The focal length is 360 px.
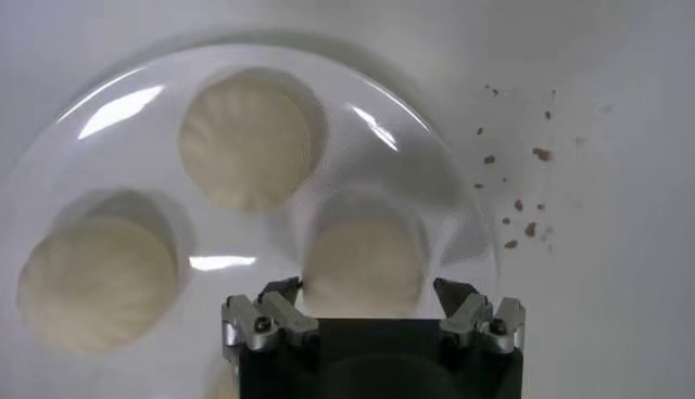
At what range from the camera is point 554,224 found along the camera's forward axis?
26.6 centimetres

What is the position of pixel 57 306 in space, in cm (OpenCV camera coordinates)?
(-16.0, 5.7, 19.2)

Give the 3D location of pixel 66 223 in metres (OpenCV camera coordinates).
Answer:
(-0.179, 0.014, 0.221)

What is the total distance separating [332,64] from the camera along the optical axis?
22.1 centimetres

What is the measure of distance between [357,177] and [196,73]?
0.120 metres

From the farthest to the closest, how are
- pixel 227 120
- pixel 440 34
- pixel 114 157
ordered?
pixel 440 34, pixel 114 157, pixel 227 120

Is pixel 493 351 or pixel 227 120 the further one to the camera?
pixel 227 120

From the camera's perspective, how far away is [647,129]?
269 mm

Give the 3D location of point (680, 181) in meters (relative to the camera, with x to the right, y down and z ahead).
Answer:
(0.254, -0.015, 0.273)

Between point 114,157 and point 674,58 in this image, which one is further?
point 674,58

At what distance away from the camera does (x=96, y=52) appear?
233 millimetres

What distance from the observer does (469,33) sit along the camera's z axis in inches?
10.01

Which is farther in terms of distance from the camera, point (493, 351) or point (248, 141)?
point (248, 141)

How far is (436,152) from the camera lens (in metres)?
0.234

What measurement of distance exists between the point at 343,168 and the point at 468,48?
0.414ft

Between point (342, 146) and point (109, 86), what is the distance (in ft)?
0.474

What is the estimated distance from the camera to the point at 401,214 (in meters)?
0.246

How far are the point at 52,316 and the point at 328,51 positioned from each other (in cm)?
22.9

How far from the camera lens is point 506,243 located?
0.263 metres

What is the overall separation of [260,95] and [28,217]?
15.9 centimetres

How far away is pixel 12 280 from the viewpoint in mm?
215

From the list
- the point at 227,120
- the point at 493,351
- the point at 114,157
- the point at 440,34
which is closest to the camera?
the point at 493,351

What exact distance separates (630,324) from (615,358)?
0.094 feet
